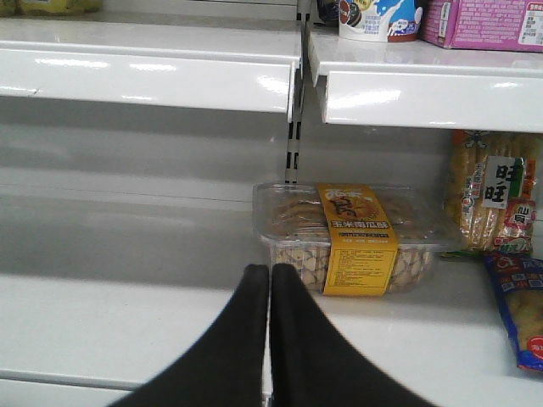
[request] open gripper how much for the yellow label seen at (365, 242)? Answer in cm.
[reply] 7.3
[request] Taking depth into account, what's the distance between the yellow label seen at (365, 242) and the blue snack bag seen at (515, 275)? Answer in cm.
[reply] 20.5
